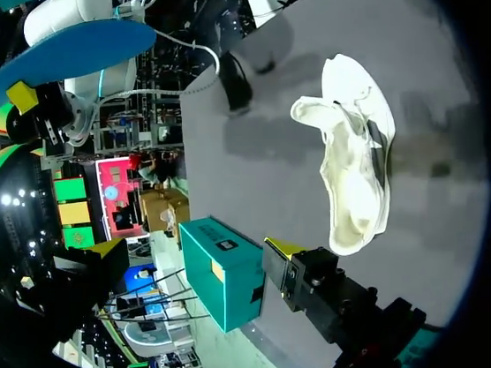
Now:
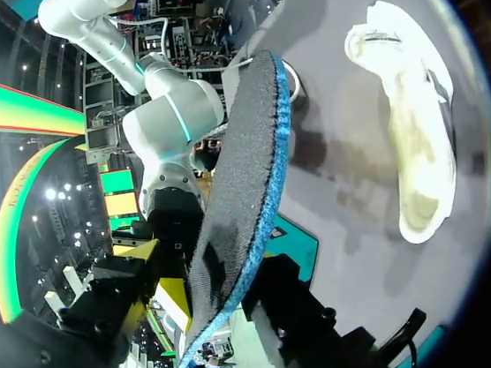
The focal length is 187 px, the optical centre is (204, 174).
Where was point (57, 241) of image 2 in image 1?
[13, 250]
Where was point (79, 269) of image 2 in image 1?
[35, 279]
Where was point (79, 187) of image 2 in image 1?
[33, 194]
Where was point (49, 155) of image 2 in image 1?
[5, 158]
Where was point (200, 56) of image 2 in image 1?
[161, 69]
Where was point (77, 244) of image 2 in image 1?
[32, 253]
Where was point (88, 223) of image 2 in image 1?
[42, 232]
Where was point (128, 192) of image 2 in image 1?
[81, 201]
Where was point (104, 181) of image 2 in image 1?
[58, 188]
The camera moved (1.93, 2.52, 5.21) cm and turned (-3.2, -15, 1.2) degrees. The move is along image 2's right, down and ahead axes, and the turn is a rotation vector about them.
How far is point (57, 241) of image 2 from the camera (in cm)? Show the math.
In image 1: (13, 250)
Lens distortion: too large to triangulate
Depth by eye ≈ 384.8 cm
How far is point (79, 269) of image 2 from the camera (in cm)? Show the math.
In image 1: (35, 279)
Lens distortion: too large to triangulate
Depth by eye ≈ 440.2 cm
